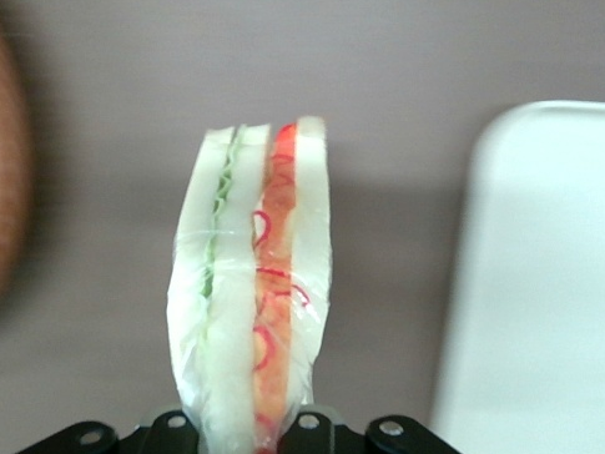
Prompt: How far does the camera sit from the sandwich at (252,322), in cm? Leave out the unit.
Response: 11.8

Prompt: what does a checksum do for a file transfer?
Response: It lets you check whether the data was changed or corrupted along the way.

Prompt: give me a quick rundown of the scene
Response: A layered sandwich in clear wrap stands between black gripper fingers at the bottom of the view. A pale, round-cornered object is on the right, and part of a brown rounded object shows at the left edge. The background is a plain greyish surface.

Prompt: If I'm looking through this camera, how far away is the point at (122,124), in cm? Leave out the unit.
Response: 27.1

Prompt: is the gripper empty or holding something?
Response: holding something

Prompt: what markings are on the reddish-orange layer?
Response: It has curved, squiggly lines in a brighter red or pink.

